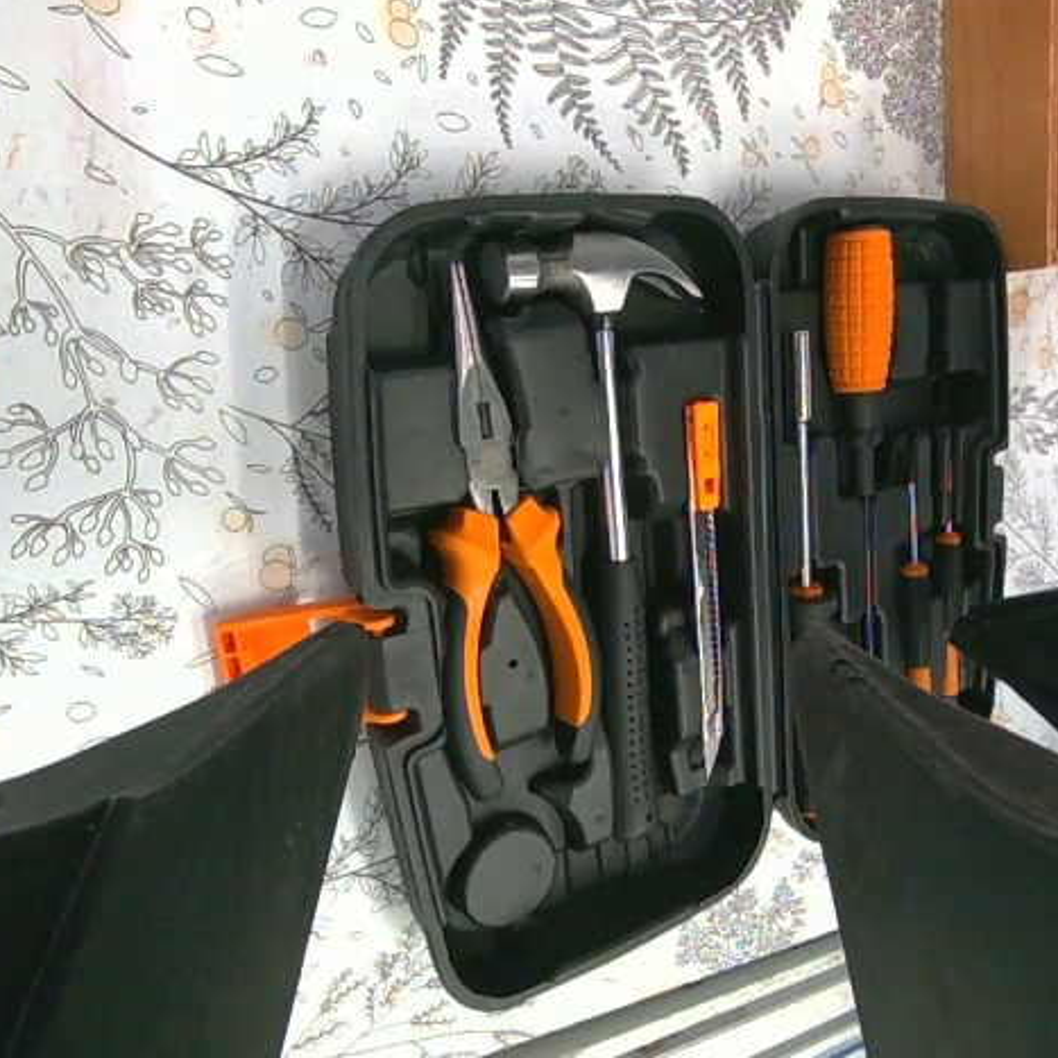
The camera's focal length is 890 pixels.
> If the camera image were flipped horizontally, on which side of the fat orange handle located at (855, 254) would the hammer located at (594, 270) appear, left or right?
right
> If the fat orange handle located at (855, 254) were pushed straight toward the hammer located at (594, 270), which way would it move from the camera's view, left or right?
left
